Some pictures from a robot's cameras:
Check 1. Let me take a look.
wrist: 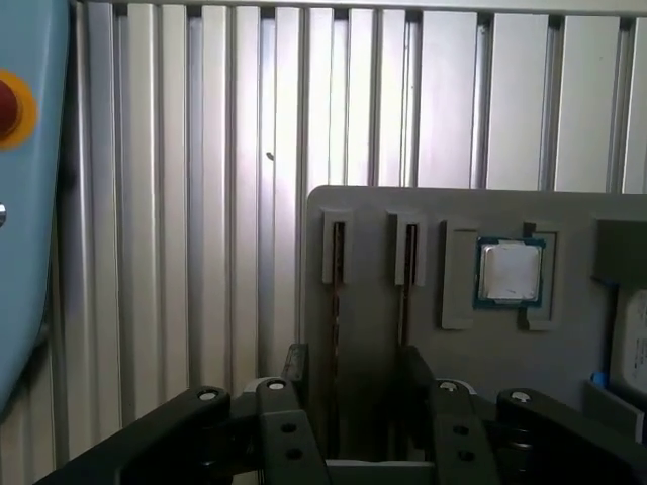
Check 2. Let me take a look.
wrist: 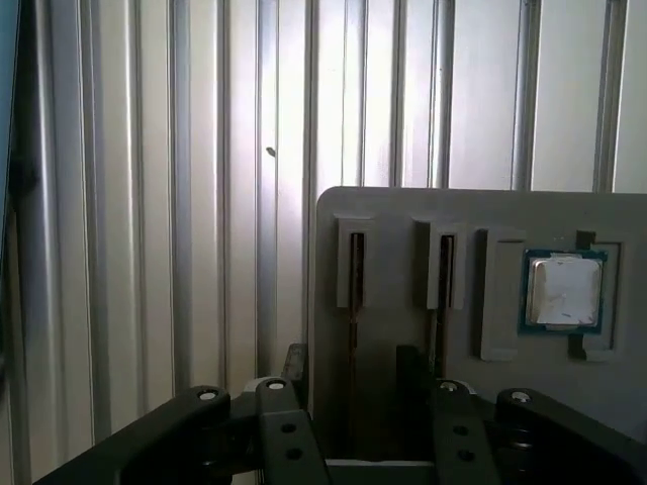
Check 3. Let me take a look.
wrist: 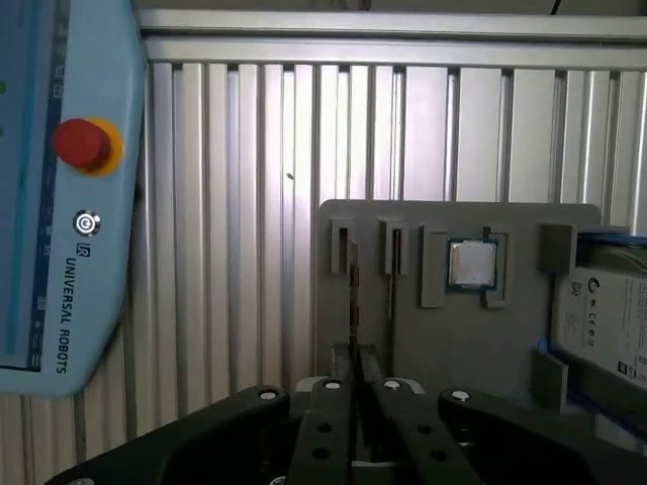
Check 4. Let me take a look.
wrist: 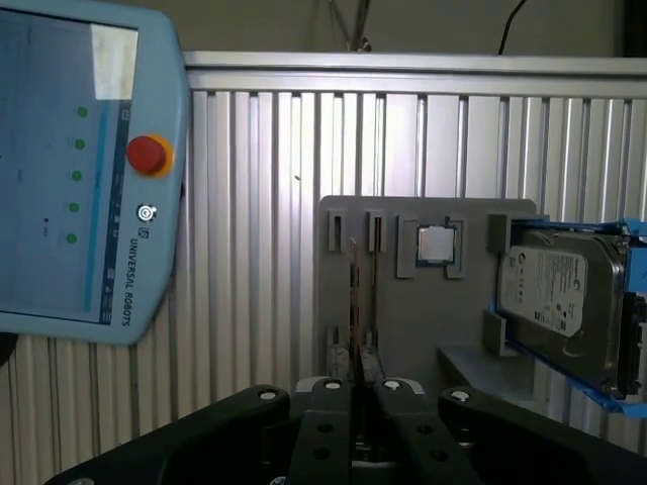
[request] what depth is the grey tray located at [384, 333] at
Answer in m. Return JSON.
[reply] {"estimate_m": 0.384}
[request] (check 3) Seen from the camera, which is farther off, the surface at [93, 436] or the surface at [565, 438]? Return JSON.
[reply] {"estimate": "surface at [93, 436]"}
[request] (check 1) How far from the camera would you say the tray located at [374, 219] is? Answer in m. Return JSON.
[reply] {"estimate_m": 0.215}
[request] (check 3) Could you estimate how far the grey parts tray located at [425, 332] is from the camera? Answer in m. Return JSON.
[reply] {"estimate_m": 0.293}
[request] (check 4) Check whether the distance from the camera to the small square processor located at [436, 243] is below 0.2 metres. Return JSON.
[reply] {"estimate": false}
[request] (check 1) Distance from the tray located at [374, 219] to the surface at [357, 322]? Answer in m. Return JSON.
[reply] {"estimate_m": 0.058}
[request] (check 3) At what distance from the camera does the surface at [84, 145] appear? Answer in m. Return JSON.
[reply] {"estimate_m": 0.235}
